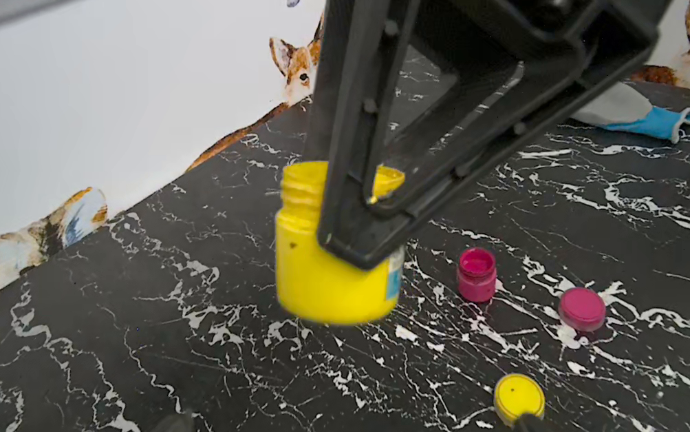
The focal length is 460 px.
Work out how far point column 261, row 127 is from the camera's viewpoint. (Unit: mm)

724

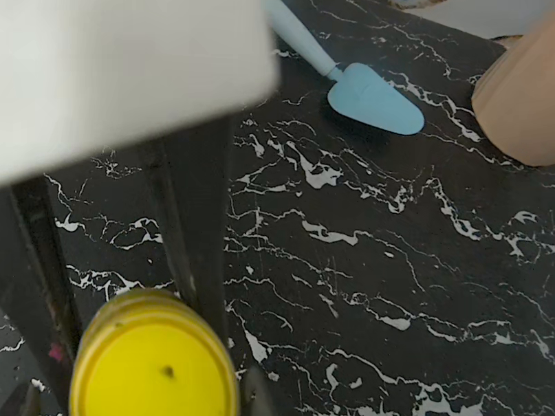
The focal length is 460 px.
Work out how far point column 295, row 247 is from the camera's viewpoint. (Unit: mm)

419

